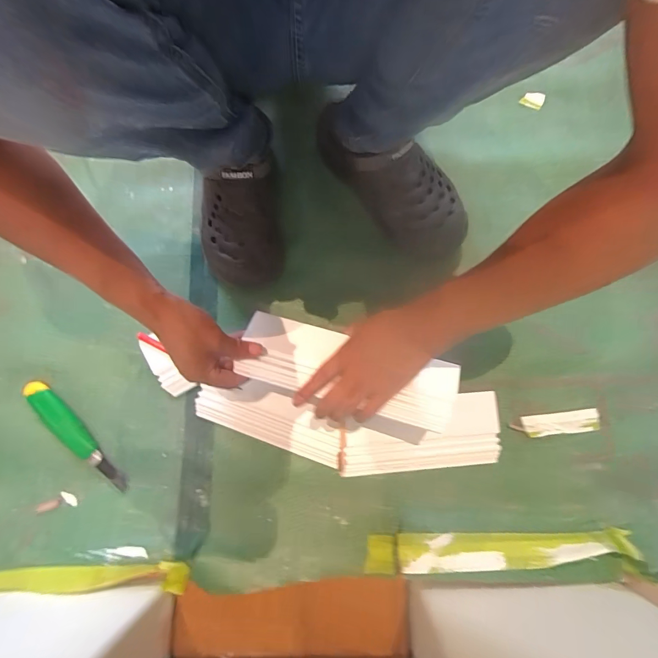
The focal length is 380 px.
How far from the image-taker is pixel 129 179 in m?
0.637

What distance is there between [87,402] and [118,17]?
51.0cm

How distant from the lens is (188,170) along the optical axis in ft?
2.070

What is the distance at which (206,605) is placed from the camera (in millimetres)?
485

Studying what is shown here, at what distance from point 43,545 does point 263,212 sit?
1.800 ft

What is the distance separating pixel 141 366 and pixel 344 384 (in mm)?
329

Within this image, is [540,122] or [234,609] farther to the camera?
[540,122]

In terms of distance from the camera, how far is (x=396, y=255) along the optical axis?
1.802ft

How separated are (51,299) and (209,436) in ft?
1.123

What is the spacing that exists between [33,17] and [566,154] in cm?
75.3

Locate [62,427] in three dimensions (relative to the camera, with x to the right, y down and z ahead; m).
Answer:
(-0.375, 0.138, 0.531)

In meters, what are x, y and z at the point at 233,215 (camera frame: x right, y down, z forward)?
(-0.143, -0.169, 0.564)

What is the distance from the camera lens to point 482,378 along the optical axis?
565 millimetres

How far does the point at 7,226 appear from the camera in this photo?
34.1cm

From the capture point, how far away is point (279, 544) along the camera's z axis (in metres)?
0.496

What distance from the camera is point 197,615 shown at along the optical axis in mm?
482

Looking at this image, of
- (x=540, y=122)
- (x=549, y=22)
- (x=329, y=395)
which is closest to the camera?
(x=549, y=22)

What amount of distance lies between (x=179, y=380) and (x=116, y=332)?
0.138 m

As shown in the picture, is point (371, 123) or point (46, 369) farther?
point (46, 369)

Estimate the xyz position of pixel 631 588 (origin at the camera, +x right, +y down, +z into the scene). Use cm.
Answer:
(35.2, 30.3, 43.9)

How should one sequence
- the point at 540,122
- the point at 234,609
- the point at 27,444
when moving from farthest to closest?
the point at 540,122 → the point at 27,444 → the point at 234,609

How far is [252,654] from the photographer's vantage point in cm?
48.4

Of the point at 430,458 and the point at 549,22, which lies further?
the point at 430,458
